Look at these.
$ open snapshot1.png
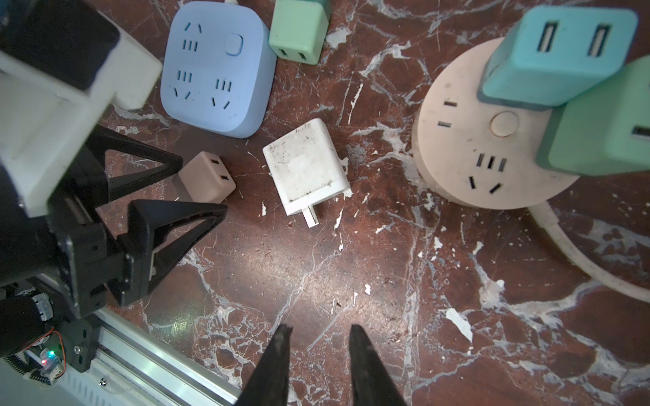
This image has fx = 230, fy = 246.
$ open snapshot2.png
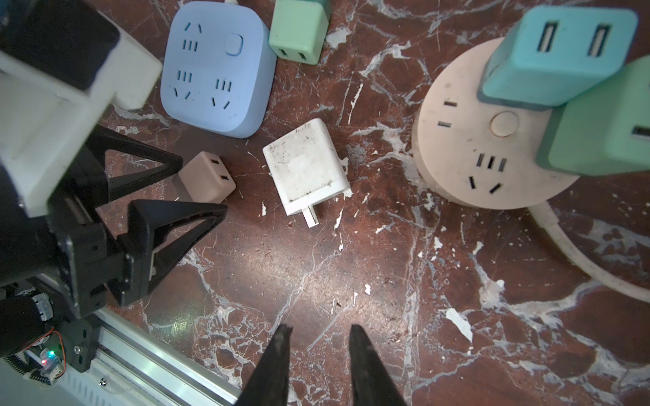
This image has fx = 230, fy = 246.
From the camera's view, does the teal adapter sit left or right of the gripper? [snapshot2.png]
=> right
